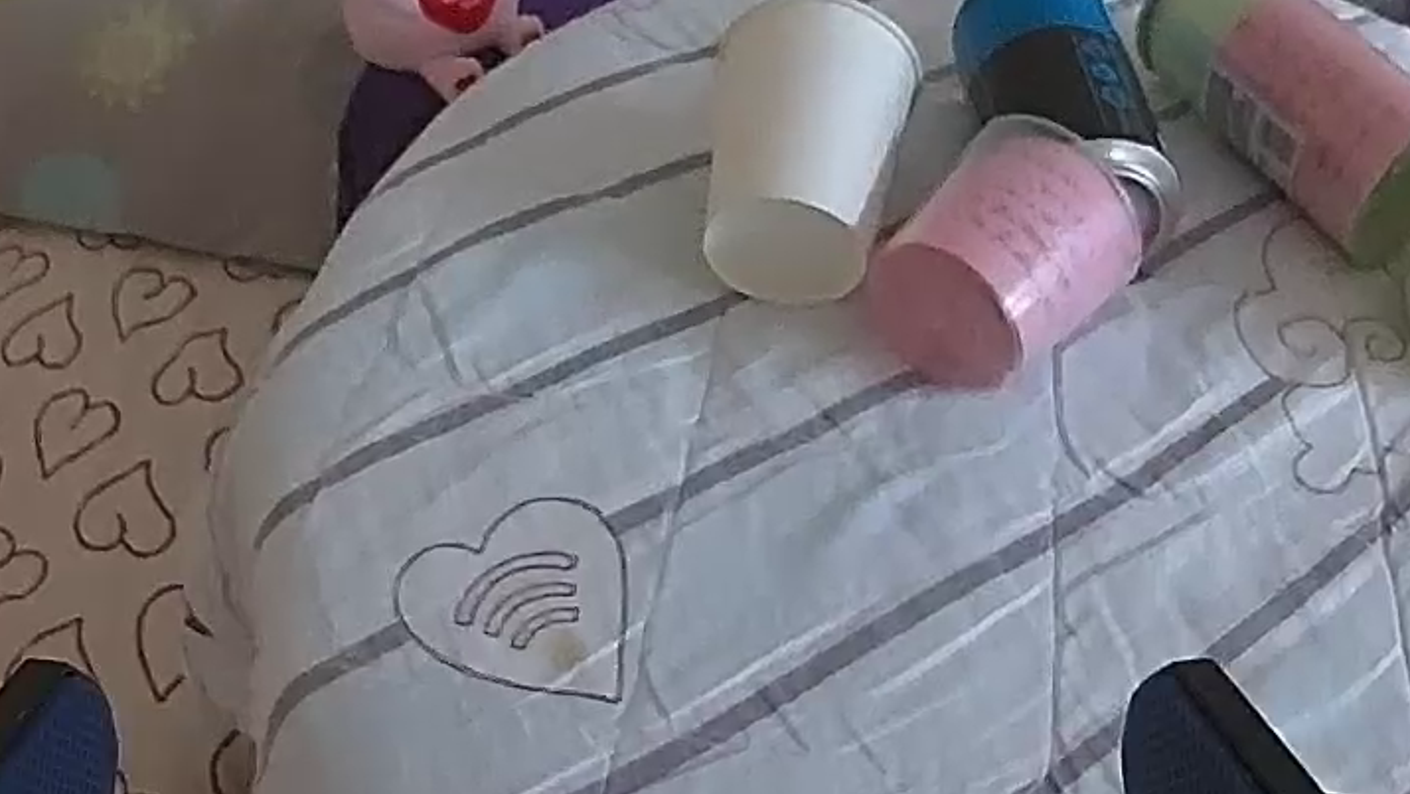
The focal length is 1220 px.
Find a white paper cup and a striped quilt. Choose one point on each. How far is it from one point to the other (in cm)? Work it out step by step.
White paper cup: pixel (808, 174), depth ≈ 36.4 cm
Striped quilt: pixel (838, 702), depth ≈ 29.6 cm
Gap in the image plane ≈ 14.1 cm
Depth gap = 36.4 − 29.6 = 6.8 cm
Distance = √(gap in the image plane² + depth gap²) = √(14.1² + 6.8²) = 15.7 cm
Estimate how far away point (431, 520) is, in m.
0.346
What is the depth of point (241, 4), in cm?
108.5
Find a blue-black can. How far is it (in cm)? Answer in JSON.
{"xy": [1055, 50], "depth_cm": 39.0}
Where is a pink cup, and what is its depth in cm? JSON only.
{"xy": [1006, 257], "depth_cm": 33.5}
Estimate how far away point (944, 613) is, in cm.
31.1
